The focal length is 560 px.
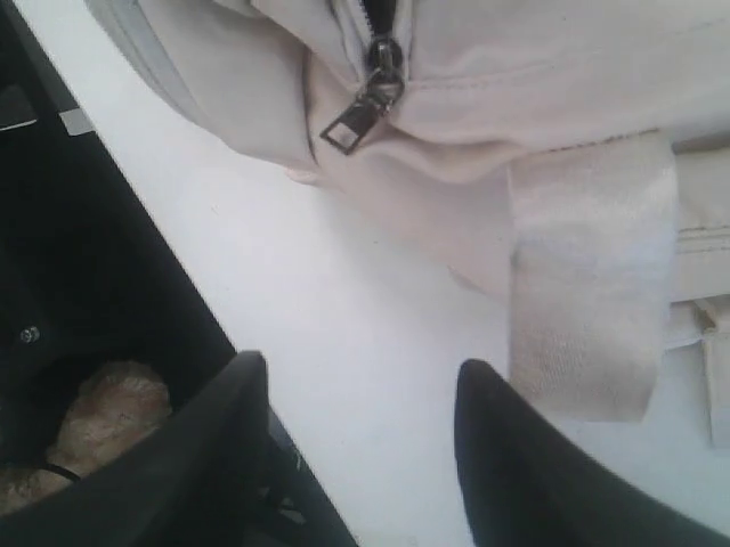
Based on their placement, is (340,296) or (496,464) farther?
(340,296)

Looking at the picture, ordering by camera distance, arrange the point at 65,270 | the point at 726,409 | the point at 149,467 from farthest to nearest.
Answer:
1. the point at 65,270
2. the point at 726,409
3. the point at 149,467

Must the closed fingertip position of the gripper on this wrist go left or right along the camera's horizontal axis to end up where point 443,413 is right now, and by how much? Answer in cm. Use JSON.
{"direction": "right", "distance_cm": 4.0}

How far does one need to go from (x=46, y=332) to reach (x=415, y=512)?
239mm

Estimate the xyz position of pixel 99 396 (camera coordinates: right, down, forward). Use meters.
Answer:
(-0.155, 0.086, 0.334)

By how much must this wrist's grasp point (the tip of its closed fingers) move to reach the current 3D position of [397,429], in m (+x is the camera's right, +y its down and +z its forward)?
(0.018, 0.060, 0.166)

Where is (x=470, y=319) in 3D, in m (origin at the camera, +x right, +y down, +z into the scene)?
(0.051, 0.034, 0.271)

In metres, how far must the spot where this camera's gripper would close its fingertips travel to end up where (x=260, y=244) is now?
0.179

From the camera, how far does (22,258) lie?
362 millimetres

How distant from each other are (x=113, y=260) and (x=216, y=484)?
0.321 meters

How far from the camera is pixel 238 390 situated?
9.6cm

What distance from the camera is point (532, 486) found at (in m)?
0.074

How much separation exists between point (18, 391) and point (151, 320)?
0.277 ft

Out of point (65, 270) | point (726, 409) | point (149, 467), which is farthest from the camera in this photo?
point (65, 270)

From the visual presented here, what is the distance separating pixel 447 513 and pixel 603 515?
24.4 cm

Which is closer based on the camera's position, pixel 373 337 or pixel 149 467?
pixel 149 467

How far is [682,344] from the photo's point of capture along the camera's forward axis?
0.801 feet

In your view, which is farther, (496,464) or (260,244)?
(260,244)

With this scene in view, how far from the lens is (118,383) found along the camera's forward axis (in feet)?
1.100

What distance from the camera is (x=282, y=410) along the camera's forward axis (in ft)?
0.978

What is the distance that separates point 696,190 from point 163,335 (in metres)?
0.307

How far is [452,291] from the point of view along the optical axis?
0.892 ft

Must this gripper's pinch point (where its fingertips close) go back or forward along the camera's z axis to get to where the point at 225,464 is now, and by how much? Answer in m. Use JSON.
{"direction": "back", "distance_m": 0.034}

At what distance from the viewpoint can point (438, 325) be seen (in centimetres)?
27.5

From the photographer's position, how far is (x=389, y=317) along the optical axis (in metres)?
0.279

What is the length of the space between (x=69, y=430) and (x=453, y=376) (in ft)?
0.746

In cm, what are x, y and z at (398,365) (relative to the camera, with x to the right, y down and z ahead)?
(1.7, 5.8, 28.1)
